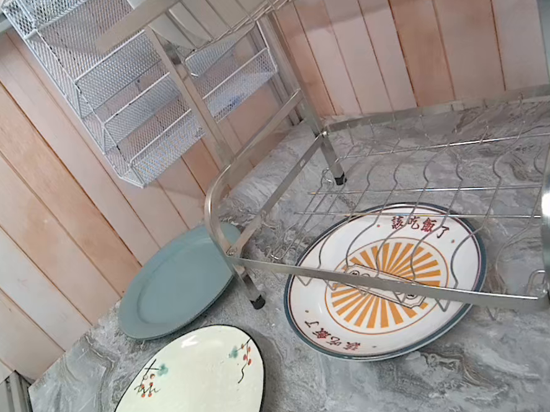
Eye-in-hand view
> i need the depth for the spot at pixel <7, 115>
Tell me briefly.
The spot at pixel <7, 115> lies at roughly 25.5 in from the camera.
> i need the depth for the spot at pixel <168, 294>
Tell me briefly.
The spot at pixel <168, 294> lies at roughly 24.8 in from the camera.
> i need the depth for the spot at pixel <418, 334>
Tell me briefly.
The spot at pixel <418, 334> lies at roughly 15.1 in from the camera.
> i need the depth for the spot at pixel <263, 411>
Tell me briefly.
The spot at pixel <263, 411> lies at roughly 16.0 in from the camera.
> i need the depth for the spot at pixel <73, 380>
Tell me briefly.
The spot at pixel <73, 380> lies at roughly 23.4 in from the camera.
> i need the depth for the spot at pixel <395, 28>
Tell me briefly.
The spot at pixel <395, 28> lies at roughly 27.5 in from the camera.
